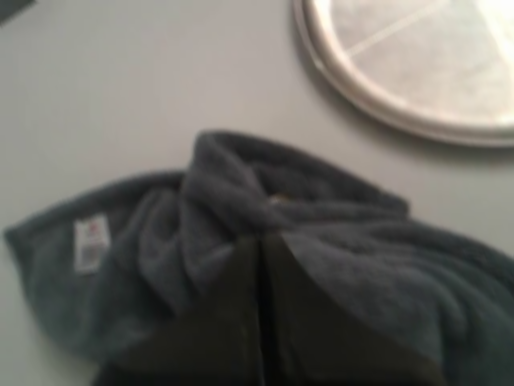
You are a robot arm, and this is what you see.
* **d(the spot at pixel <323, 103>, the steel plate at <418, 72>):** 7cm
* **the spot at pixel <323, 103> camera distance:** 31cm
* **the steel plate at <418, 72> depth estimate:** 29cm
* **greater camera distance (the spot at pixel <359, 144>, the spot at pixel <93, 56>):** the spot at pixel <93, 56>
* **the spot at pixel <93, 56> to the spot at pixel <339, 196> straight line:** 27cm
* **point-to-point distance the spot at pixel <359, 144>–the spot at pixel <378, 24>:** 10cm
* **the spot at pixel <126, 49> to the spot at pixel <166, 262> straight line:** 22cm
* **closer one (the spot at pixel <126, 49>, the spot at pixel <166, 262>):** the spot at pixel <166, 262>
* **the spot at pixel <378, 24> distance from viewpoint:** 31cm
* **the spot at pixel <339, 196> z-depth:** 28cm
